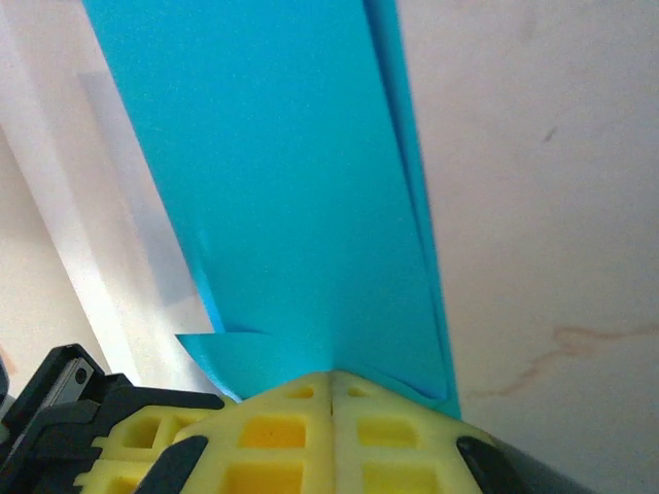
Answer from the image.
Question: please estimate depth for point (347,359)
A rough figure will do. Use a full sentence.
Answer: As far as I can tell, point (347,359) is 9 centimetres from the camera.

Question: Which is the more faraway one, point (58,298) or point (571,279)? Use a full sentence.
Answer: Between point (571,279) and point (58,298), the one that lies farther from the camera is point (58,298).

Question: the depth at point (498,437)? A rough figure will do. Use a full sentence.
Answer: From where the picture was taken, point (498,437) is about 6 centimetres away.

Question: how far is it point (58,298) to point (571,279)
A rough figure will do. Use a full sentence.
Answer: A string stretched from point (58,298) to point (571,279) would measure 75 centimetres.

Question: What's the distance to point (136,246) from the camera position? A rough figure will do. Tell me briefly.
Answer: Point (136,246) has a depth from the camera of 20 centimetres.

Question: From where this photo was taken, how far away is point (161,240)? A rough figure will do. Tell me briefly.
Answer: The range from the camera to point (161,240) is 16 centimetres.

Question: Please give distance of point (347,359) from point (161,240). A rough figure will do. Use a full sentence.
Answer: The real-world distance between point (347,359) and point (161,240) is approximately 11 centimetres.

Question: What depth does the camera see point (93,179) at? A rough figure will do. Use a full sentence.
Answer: As far as I can tell, point (93,179) is 22 centimetres from the camera.

